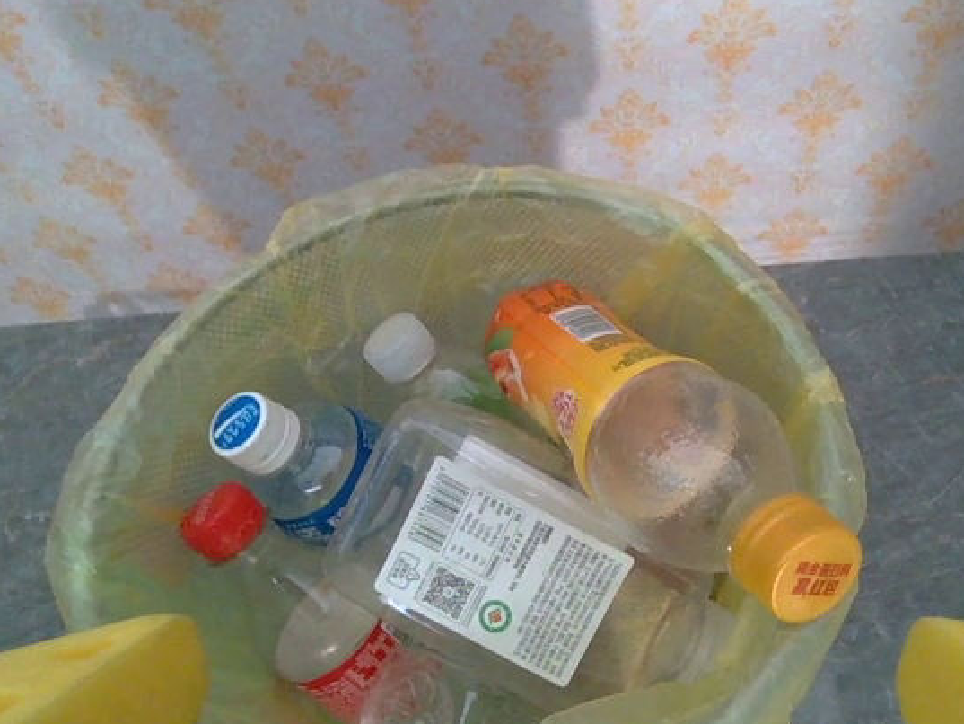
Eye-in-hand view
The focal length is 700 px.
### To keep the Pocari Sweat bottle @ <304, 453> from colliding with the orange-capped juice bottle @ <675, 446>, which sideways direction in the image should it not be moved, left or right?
right

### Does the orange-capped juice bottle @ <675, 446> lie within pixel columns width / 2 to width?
yes

